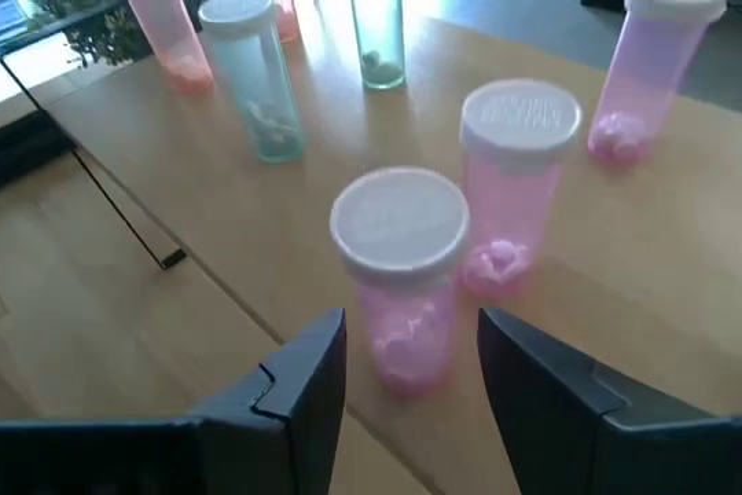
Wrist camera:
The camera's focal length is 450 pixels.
> How far back from the lens is the pink bottle at pixel (400, 275)?
8 centimeters
> Which vertical way does the arm shift, in its camera's picture, to aim straight at the pink bottle at pixel (400, 275)?
up
